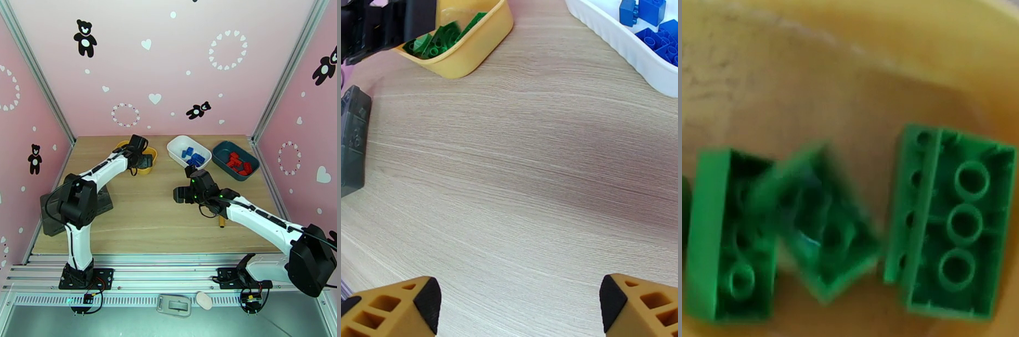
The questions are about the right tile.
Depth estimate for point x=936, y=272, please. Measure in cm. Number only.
15.0
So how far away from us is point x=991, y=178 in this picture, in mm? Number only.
156
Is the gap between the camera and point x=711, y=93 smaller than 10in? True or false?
true
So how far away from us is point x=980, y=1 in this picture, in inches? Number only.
5.9
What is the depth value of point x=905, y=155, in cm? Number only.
17.4
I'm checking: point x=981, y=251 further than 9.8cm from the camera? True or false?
true
